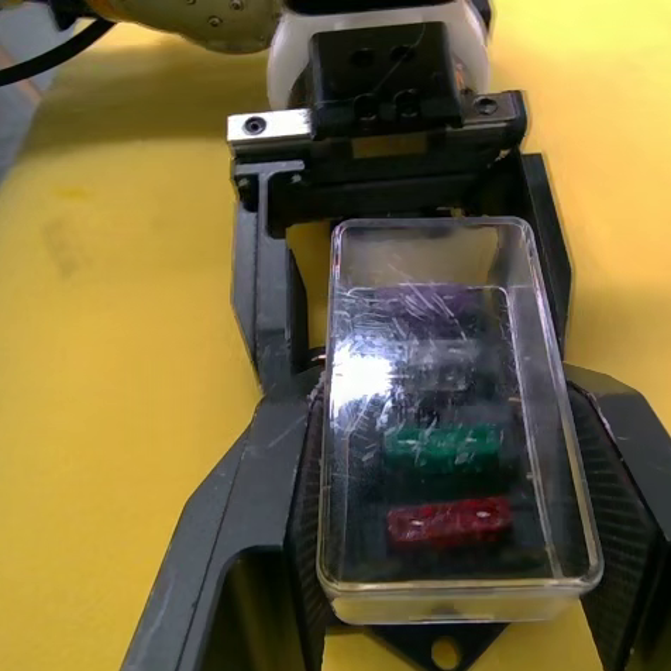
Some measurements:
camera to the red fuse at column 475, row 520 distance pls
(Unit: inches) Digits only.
2.9

